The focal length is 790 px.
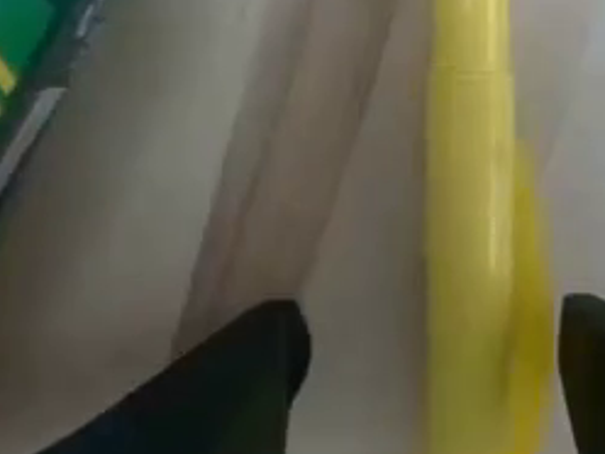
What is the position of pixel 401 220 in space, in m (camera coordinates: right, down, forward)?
(0.014, -0.001, 0.113)

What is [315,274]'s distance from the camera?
0.114 m

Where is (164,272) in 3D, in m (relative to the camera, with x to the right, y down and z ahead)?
(-0.019, 0.006, 0.112)

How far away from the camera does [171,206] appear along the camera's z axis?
0.110m

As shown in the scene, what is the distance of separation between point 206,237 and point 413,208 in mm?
30

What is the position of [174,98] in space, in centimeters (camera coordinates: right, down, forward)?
(-1.7, -1.7, 10.7)

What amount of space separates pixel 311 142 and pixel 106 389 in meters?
0.045

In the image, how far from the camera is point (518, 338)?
0.118m

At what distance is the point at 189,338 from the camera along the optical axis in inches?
4.47

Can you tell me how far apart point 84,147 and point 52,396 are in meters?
0.035

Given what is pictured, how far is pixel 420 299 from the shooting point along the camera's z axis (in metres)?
0.116

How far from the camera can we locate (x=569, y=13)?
0.363ft

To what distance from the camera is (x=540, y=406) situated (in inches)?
4.79

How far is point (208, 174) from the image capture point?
0.110 meters

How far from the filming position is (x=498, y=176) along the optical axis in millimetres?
107
